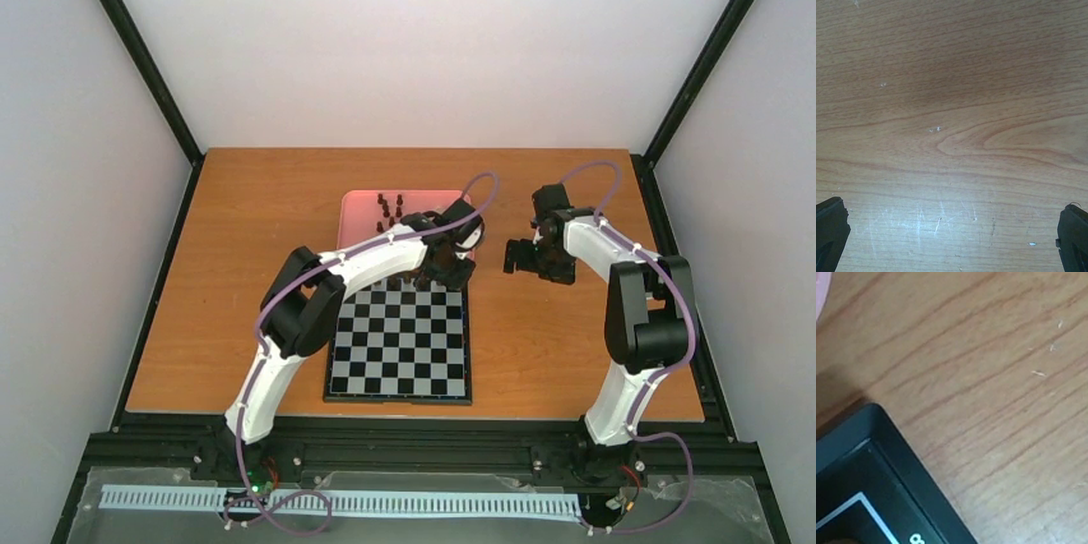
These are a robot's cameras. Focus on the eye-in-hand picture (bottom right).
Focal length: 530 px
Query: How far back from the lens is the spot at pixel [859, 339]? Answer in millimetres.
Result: The camera is 124 mm from the spot at pixel [859, 339].
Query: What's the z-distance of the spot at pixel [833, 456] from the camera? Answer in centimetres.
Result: It's roughly 10.8 cm from the lens.
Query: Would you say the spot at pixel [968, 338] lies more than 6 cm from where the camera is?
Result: Yes
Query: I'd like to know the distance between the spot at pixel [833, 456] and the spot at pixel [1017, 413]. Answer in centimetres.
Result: Just about 5.0 cm.
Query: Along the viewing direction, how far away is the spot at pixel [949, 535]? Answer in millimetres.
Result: Approximately 117 mm.
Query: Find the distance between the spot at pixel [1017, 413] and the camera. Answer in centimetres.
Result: I'd say 13.6 cm.
